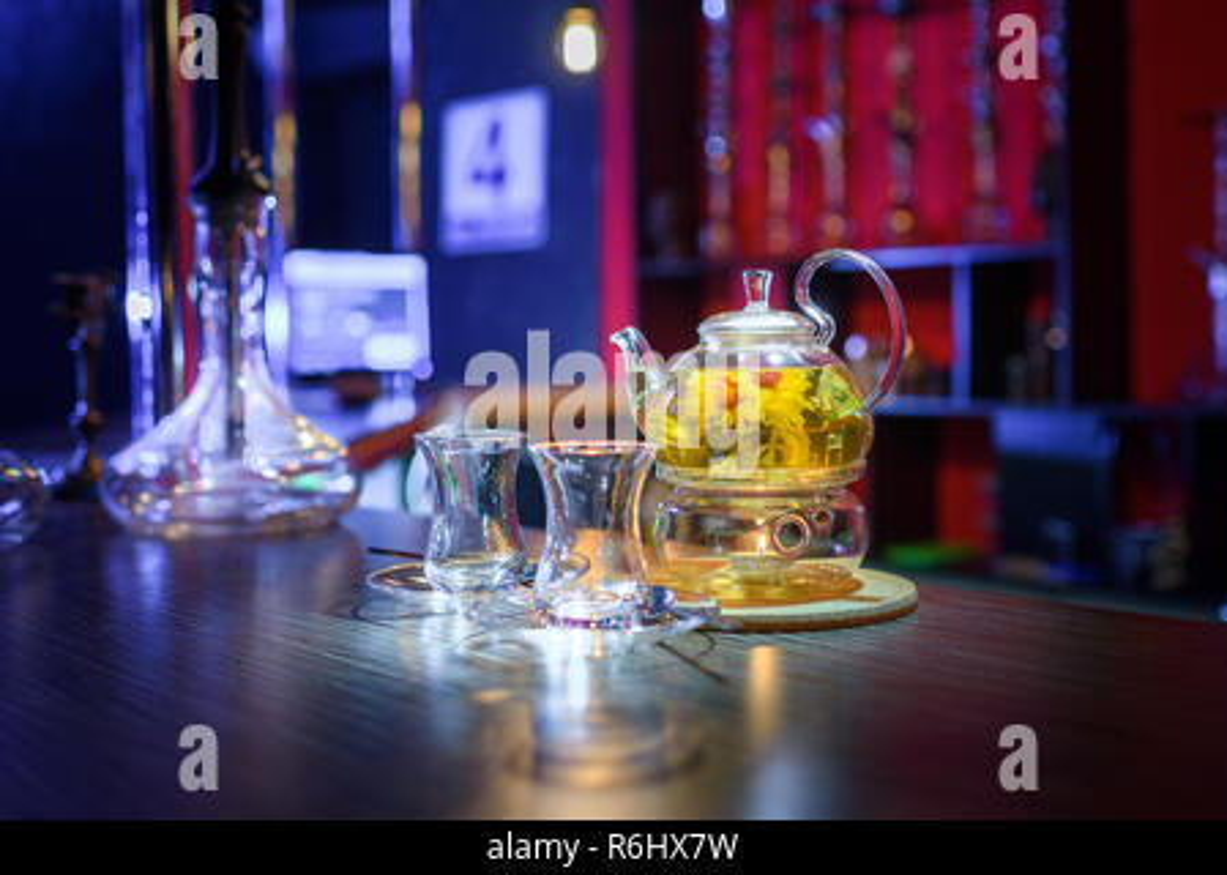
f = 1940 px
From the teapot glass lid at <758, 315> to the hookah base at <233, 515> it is 0.5 metres.
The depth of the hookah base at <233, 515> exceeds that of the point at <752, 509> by 0.3 metres.
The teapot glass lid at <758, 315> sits 1.2 metres from the camera.
